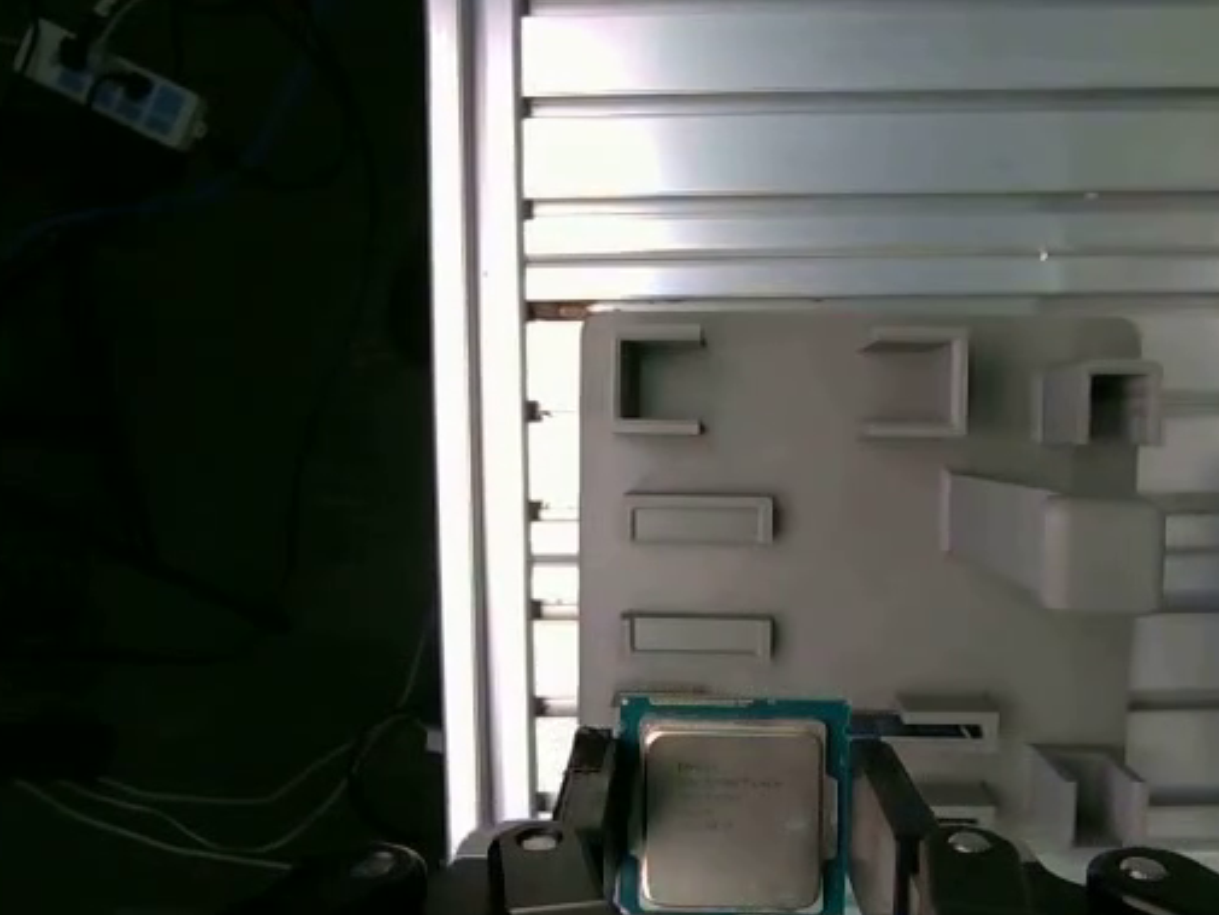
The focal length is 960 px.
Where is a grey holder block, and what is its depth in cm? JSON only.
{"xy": [1080, 551], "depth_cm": 23.5}
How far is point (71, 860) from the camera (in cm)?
127.7
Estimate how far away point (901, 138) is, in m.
0.373
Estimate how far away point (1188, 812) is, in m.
0.384
